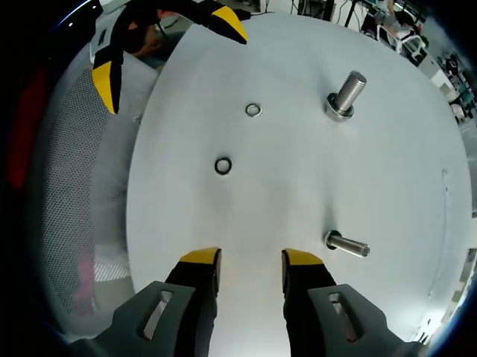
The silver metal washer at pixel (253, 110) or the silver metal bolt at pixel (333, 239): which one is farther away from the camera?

The silver metal washer

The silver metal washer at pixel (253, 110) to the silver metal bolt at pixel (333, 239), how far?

About 15.9 cm

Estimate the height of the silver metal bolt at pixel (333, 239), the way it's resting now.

About 6.1 cm

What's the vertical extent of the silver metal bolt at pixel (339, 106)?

About 6.6 cm

